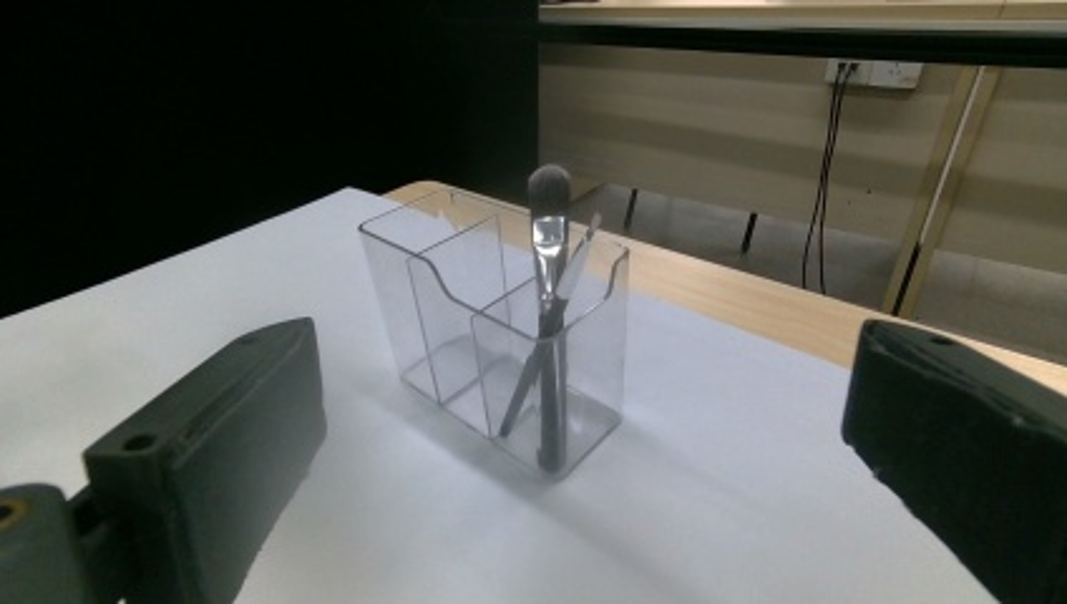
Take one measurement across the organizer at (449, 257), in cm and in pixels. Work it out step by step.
Physical size ≈ 13.5 cm
Edges: (376, 292), (622, 372)
Apparent size = √((622 − 376)² + (372 − 292)²) = 259 px
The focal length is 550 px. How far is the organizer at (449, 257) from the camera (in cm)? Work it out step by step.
Depth = focal length × physical size ÷ apparent size = 550 × 13.5 ÷ 259 = 28.7 cm
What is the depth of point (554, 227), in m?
0.253
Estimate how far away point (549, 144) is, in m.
1.695
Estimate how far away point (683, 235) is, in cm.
188.7
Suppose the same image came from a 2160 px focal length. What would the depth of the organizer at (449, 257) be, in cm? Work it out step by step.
Depth = focal length × physical size ÷ apparent size = 2160 × 13.5 ÷ 259 = 112.6 cm
